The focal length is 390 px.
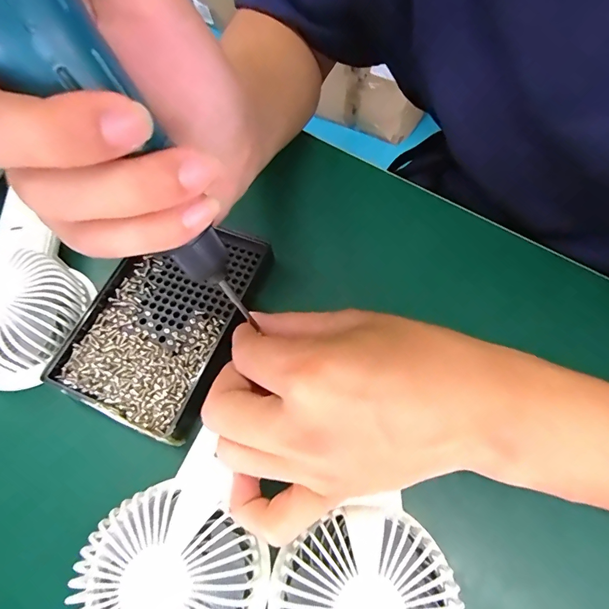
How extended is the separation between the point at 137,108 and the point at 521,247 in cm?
28.1

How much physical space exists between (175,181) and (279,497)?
0.456 feet

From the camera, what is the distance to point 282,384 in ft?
0.476

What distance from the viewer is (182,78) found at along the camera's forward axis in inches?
5.13

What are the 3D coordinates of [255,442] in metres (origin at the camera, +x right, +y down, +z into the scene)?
(-0.020, 0.055, 0.155)

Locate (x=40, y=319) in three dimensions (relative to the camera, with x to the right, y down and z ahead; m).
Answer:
(-0.162, 0.009, 0.237)

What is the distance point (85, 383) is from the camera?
230 millimetres

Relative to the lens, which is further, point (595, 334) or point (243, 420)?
point (595, 334)

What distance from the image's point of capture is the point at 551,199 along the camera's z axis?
270 mm

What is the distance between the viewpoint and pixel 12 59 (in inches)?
3.92

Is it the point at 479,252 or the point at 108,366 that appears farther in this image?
the point at 479,252

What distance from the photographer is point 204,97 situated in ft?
0.454

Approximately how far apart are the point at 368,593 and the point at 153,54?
217 mm

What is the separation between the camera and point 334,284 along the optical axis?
313 millimetres

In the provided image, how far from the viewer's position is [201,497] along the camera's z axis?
0.187m

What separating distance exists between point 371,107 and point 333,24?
100.8 cm

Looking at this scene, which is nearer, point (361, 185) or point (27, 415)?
point (27, 415)

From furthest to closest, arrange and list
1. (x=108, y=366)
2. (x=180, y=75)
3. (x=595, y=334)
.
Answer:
(x=595, y=334)
(x=108, y=366)
(x=180, y=75)

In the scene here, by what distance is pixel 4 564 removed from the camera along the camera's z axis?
0.227 m

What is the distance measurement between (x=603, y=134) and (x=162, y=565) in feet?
1.010

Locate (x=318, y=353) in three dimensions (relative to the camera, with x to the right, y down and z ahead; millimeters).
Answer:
(5, 18, 143)

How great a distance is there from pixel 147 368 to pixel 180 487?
0.075 m

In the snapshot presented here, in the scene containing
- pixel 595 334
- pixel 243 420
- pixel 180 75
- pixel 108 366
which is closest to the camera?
pixel 180 75
